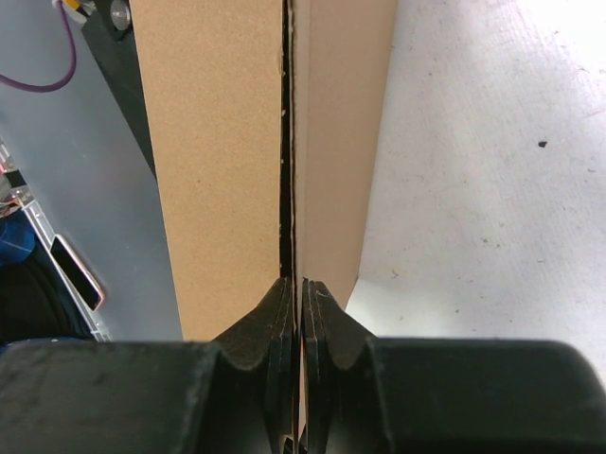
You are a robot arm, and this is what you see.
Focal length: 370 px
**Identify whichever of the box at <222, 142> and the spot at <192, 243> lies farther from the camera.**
The spot at <192, 243>

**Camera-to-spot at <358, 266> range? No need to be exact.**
35 centimetres

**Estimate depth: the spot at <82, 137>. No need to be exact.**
54 centimetres

